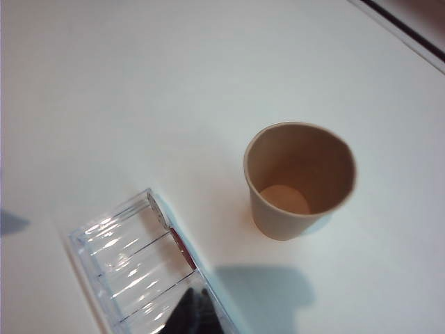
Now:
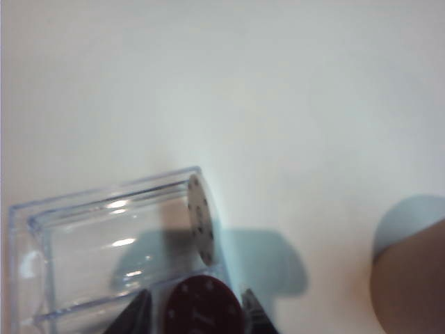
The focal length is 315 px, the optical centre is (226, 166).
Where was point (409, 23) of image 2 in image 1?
[251, 69]
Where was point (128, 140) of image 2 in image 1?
[112, 186]
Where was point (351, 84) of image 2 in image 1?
[223, 117]
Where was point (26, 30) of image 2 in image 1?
[37, 146]
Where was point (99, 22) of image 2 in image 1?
[76, 128]
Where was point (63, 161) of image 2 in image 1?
[82, 207]
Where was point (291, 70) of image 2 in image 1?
[189, 120]
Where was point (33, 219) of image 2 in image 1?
[77, 239]
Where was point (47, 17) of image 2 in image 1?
[46, 135]
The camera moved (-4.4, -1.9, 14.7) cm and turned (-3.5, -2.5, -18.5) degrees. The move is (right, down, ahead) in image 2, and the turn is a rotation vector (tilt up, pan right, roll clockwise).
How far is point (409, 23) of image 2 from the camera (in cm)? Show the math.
In image 1: (251, 69)
Lens distortion: small
Corrected for the turn = (251, 69) rotated by (3.5, 2.5, 18.5) degrees = (299, 63)
Shift in x = 299 − 409 = -110 px
Pixels from centre = 299 − 226 = 73 px
Depth = (focal length × move right − pixels from centre × move ahead) / shift = (315 × (-4.4) − 73 × 14.7) / (-110) = (-1386 − 1073.1) / (-110) = -2459.1 / (-110) = 22.4 cm
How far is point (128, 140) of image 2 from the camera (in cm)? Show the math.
In image 1: (112, 186)
Lens distortion: small
Corrected for the turn = (112, 186) rotated by (3.5, 2.5, 18.5) degrees = (130, 132)
Shift in y = 132 − 140 = -8 px, too small to triangulate
Depth ≈ 16.3 cm
